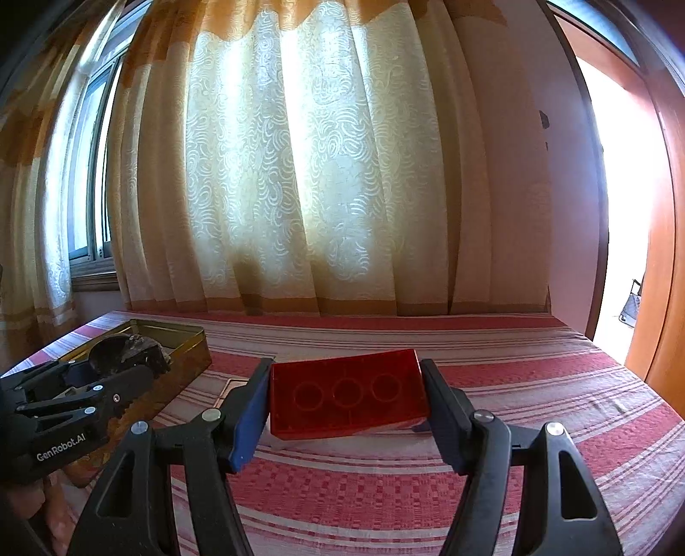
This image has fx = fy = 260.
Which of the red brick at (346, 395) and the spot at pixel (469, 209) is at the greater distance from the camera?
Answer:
The spot at pixel (469, 209).
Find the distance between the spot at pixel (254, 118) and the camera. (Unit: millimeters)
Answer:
About 398mm.
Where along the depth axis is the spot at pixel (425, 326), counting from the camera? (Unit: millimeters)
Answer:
About 455mm.
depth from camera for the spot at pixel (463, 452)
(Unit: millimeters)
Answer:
About 62mm.
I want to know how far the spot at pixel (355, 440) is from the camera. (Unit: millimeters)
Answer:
About 213mm.
